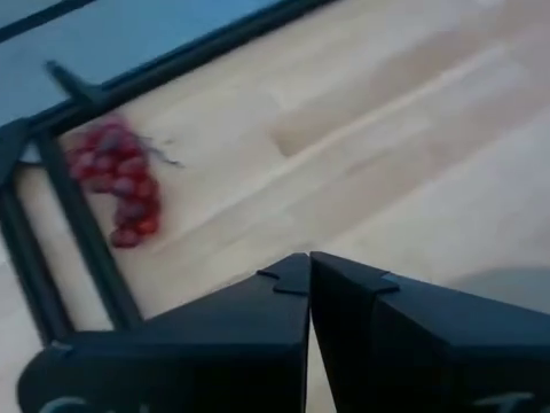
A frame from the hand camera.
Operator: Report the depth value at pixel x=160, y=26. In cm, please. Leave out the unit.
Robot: 152.0
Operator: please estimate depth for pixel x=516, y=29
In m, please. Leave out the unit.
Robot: 0.428
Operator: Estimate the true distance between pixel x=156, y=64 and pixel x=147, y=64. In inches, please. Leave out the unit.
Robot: 0.4
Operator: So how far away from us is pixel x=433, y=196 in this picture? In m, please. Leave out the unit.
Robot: 0.361
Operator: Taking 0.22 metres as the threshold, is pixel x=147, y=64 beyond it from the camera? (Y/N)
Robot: Y
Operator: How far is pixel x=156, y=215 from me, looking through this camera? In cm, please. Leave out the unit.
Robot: 33.4
